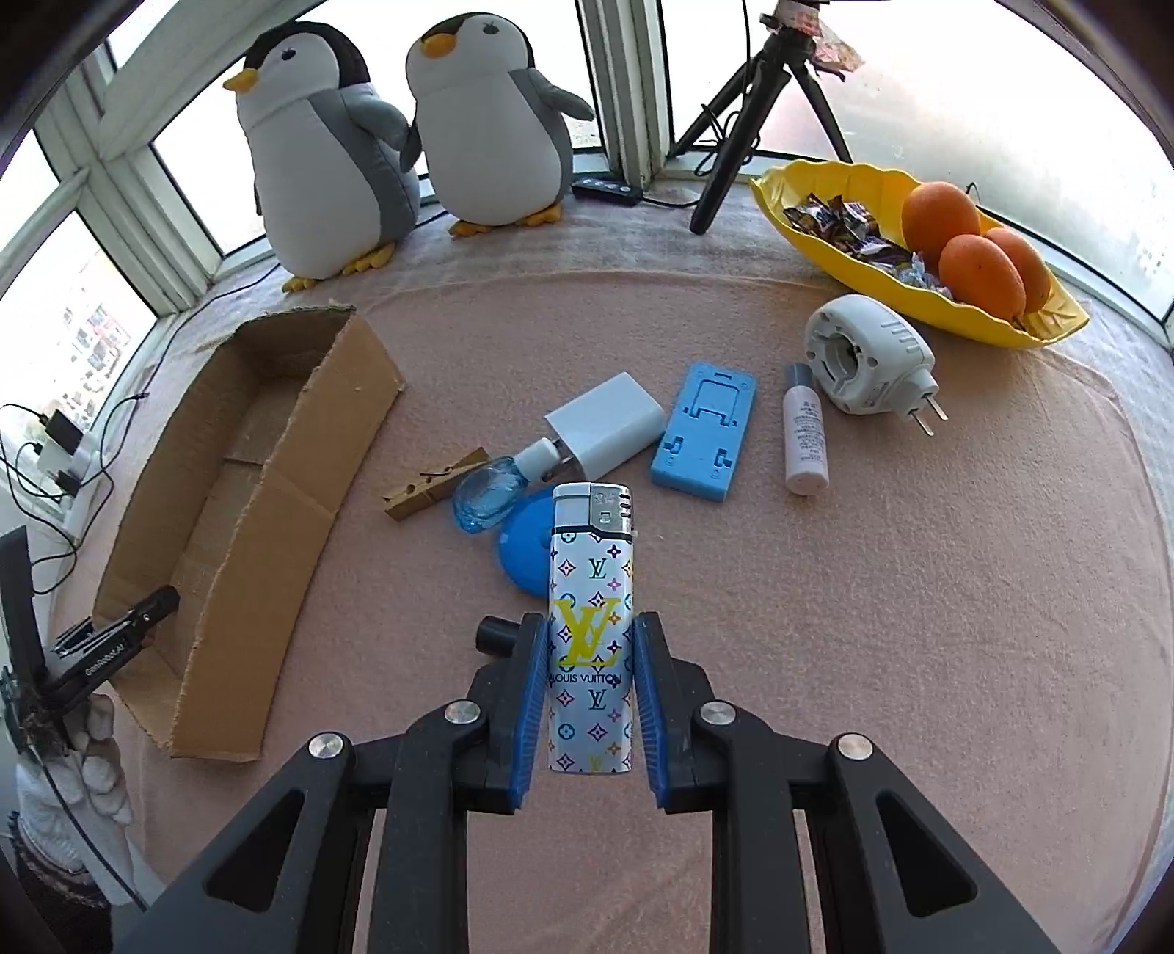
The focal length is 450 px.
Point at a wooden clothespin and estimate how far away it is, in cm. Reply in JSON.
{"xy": [430, 488], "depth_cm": 21.4}
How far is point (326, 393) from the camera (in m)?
0.196
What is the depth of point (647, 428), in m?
0.203
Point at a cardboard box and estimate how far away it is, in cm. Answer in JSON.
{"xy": [246, 478], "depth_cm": 25.1}
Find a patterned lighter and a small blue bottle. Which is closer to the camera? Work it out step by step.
Patterned lighter: pixel (593, 657), depth: about 11.0 cm
Small blue bottle: pixel (486, 494), depth: about 19.9 cm
Comparison: 11.0 < 19.9
Closer: patterned lighter
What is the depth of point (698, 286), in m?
0.266
